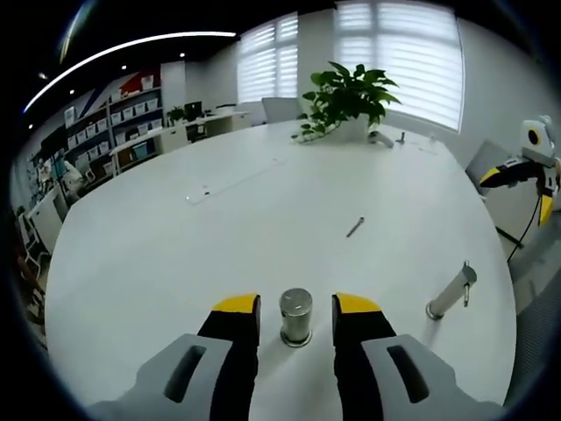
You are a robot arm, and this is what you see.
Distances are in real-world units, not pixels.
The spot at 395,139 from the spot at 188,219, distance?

1.074m.

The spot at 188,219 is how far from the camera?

0.269m.

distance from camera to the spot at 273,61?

2.492m.

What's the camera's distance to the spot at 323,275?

0.190m.

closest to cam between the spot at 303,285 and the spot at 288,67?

The spot at 303,285.

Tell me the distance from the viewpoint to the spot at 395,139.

0.891m.

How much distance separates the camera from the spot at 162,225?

0.254m.

